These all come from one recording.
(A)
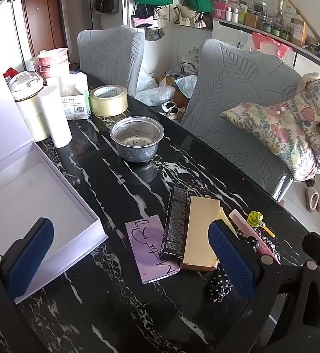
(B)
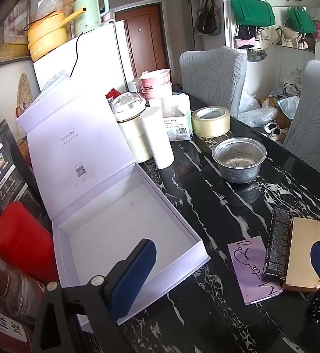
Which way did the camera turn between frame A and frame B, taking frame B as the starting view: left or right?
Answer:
right
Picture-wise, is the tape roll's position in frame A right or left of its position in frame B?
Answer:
left
